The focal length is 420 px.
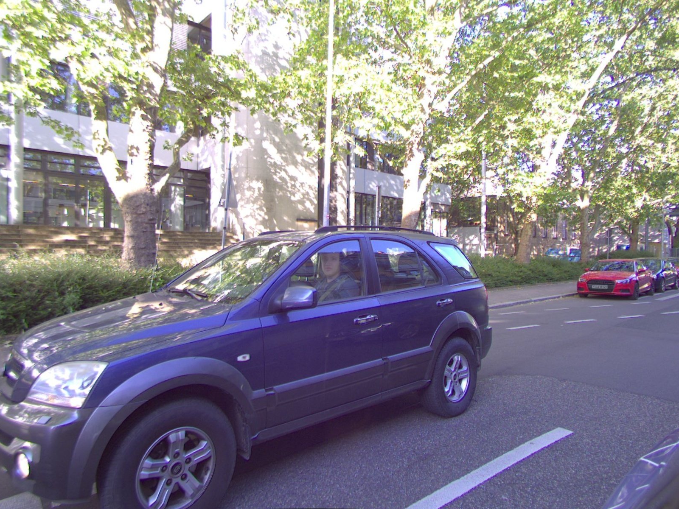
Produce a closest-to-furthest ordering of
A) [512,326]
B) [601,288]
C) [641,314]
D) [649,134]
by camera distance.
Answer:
[512,326]
[641,314]
[601,288]
[649,134]

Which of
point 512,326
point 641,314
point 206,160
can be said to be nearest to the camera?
point 512,326

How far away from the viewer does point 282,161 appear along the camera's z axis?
769 inches

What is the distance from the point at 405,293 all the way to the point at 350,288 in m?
0.49

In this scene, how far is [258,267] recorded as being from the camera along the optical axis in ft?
9.69

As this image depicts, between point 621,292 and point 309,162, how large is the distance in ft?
44.7

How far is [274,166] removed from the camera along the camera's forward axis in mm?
19221

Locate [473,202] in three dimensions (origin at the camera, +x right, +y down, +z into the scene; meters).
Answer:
(13.74, -5.19, 44.32)

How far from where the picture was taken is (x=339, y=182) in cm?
2204

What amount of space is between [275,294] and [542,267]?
1832cm

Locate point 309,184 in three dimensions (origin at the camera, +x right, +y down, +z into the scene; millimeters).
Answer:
(-1516, -3316, 20673)

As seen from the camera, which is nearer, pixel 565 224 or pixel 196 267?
pixel 196 267

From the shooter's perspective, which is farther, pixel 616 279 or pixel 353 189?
pixel 353 189

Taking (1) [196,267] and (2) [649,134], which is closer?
(1) [196,267]

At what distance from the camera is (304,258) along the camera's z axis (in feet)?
9.84

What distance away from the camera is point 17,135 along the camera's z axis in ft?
43.8

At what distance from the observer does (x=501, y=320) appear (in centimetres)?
988

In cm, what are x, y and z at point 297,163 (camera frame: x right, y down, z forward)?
(-206, -422, 2012)

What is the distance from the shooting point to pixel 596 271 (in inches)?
628

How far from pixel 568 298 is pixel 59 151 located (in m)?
21.0

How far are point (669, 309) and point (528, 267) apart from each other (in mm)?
6952

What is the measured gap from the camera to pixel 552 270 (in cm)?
2078

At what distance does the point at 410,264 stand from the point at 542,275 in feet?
58.7
